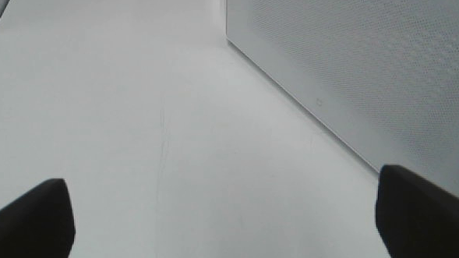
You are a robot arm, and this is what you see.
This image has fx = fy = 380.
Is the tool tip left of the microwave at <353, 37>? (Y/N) Y.
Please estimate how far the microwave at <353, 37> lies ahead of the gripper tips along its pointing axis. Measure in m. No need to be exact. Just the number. 0.26
